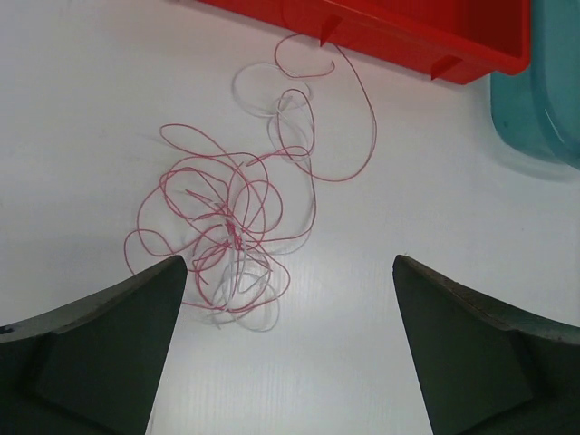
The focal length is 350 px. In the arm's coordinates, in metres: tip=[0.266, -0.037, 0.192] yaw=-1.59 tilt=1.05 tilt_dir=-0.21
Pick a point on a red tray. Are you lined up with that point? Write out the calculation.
Red tray: at (458, 41)
Going straight down, the gripper lands at: (216, 272)
Offset right in the image: about 0.218 m
Offset up in the image: about 0.224 m
Image right, in the arm's axes = (cos(yaw), sin(yaw)) = (cos(-1.59), sin(-1.59)) = (-0.019, -1.000)
Image up, in the arm's axes = (-sin(yaw), cos(yaw)) = (1.000, -0.019)
Move = offset right * image right + offset up * image up = 0.218 * (-0.019, -1.000) + 0.224 * (1.000, -0.019) = (0.220, -0.222) m
New position = tip + move = (0.266, -0.037) + (0.220, -0.222) = (0.486, -0.259) m
Length of the move = sqrt(0.220^2 + (-0.222)^2) = 0.313 m
Lined up (within 0.02 m)? 0.313 >= 0.02, so no
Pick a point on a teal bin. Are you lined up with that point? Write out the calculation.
Teal bin: at (536, 101)
Going straight down, the gripper lands at: (216, 272)
Offset right in the image: about 0.326 m
Offset up in the image: about 0.181 m
Image right, in the arm's axes = (cos(yaw), sin(yaw)) = (cos(-1.59), sin(-1.59)) = (-0.019, -1.000)
Image up, in the arm's axes = (-sin(yaw), cos(yaw)) = (1.000, -0.019)
Move = offset right * image right + offset up * image up = 0.326 * (-0.019, -1.000) + 0.181 * (1.000, -0.019) = (0.175, -0.329) m
New position = tip + move = (0.266, -0.037) + (0.175, -0.329) = (0.441, -0.366) m
Length of the move = sqrt(0.175^2 + (-0.329)^2) = 0.373 m
Lined up (within 0.02 m)? 0.373 >= 0.02, so no
